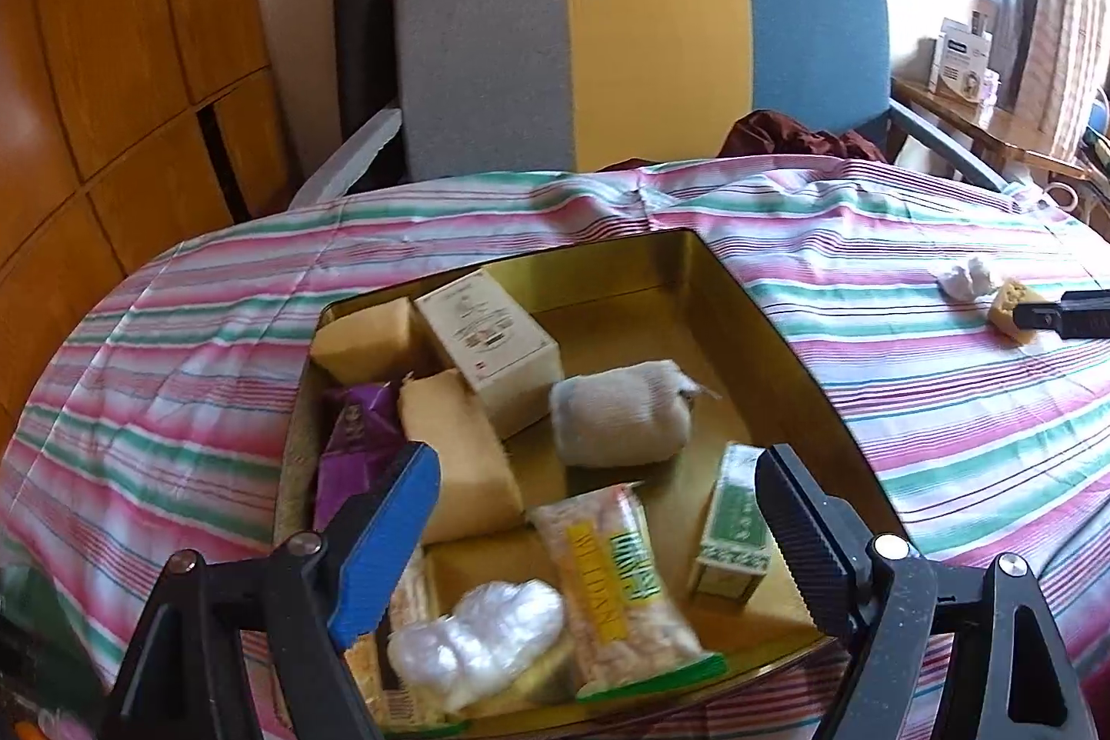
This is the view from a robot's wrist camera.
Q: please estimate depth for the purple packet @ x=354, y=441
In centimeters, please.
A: Looks like 23.3 cm.
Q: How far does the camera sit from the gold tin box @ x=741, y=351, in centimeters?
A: 29.6 cm.
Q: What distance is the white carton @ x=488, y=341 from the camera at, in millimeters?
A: Around 257 mm.
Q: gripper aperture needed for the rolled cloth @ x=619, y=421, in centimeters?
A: Probably around 7.1 cm.
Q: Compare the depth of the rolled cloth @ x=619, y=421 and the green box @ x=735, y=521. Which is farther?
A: Looks like the rolled cloth.
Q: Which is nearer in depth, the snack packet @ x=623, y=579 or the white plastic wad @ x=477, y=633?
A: The closer one is the white plastic wad.
